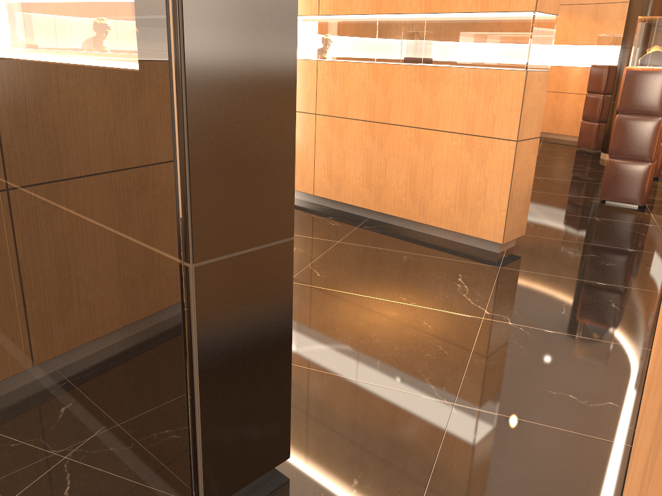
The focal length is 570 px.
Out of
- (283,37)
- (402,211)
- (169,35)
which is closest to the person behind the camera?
(169,35)

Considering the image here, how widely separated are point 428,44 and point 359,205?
1617 millimetres

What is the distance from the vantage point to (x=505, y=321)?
11.5 ft

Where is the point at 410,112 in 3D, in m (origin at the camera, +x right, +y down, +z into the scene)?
(0.69, -1.18, 4.97)

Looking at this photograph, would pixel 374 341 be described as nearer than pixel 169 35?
No

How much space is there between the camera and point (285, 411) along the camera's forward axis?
208cm

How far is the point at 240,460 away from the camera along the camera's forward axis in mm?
1968

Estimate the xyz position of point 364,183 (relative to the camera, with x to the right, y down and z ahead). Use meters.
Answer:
(0.32, -0.62, 5.50)

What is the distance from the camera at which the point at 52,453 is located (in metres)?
1.38

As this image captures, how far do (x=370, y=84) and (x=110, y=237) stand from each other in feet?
13.7

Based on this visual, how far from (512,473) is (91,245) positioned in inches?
69.7

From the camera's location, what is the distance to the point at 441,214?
16.3ft

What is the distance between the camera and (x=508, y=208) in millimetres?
4554

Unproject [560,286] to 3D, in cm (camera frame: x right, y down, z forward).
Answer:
(164, 27, 409)

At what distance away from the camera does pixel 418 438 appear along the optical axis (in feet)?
7.89

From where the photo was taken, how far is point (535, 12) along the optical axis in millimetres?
4086

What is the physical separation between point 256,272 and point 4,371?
77cm

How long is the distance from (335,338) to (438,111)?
2.44 metres

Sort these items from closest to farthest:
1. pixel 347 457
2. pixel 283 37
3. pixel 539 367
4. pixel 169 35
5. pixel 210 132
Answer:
pixel 169 35, pixel 210 132, pixel 283 37, pixel 347 457, pixel 539 367

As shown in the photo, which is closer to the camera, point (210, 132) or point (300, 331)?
point (210, 132)

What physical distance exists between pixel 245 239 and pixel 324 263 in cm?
263

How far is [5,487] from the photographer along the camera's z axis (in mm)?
1289

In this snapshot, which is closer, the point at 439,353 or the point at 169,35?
the point at 169,35
